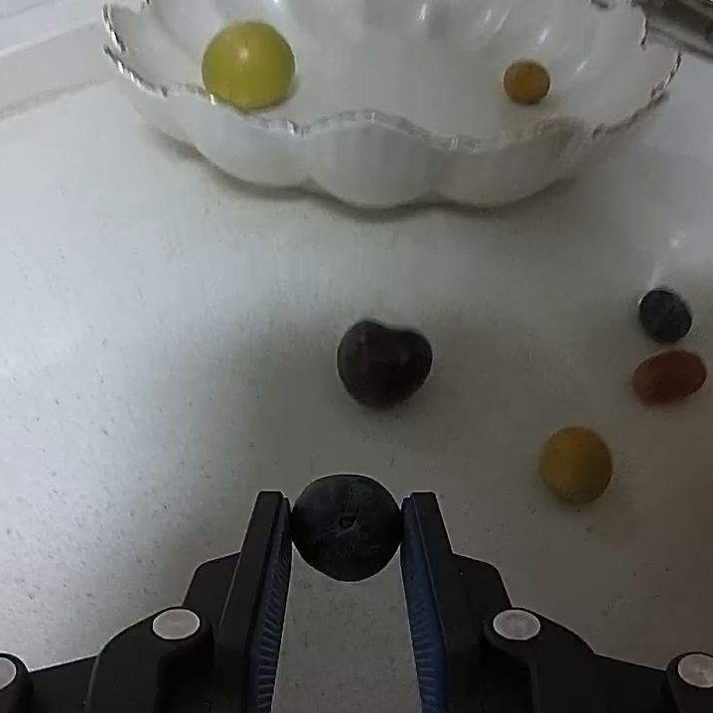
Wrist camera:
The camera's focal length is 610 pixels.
Measuring each object's horizontal distance from the right edge of the image, which is closer, the much smaller amber round fruit @ [526, 81] or the smooth yellow-green round fruit @ [248, 67]?

the much smaller amber round fruit

Would moving the gripper leftward in the image take it from the dark purple heart-shaped plum toward the small dull yellow round fruit @ [576, 466]?

no

If the small dull yellow round fruit @ [576, 466] were pushed a little toward the left edge of the frame, would it get farther from the centre?

no

Which way would a fan aimed from the dark purple heart-shaped plum at the smooth yellow-green round fruit @ [248, 67] push the air, right or left as seen by the camera?

left

